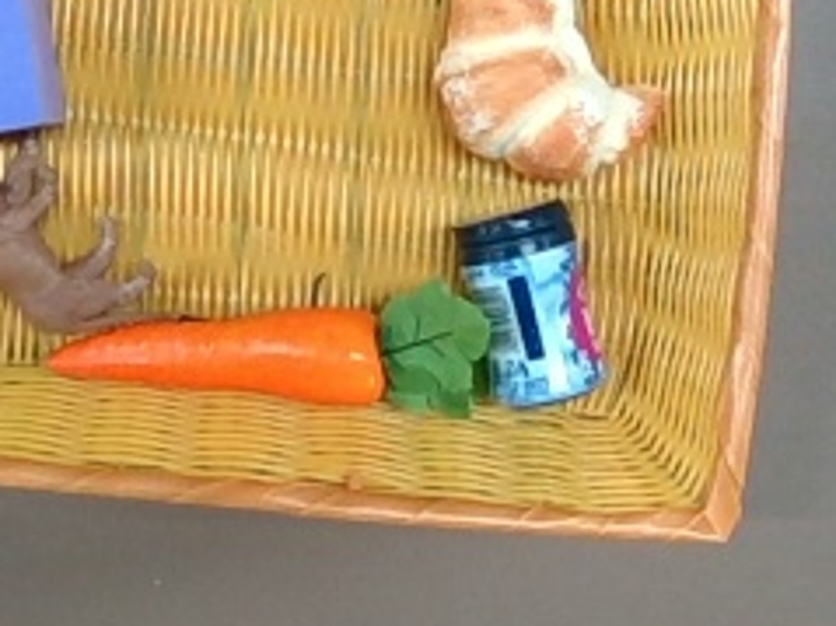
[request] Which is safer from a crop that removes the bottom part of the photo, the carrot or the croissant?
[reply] the croissant
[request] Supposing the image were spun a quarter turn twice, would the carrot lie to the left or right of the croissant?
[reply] right
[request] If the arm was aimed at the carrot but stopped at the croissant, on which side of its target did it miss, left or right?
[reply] right
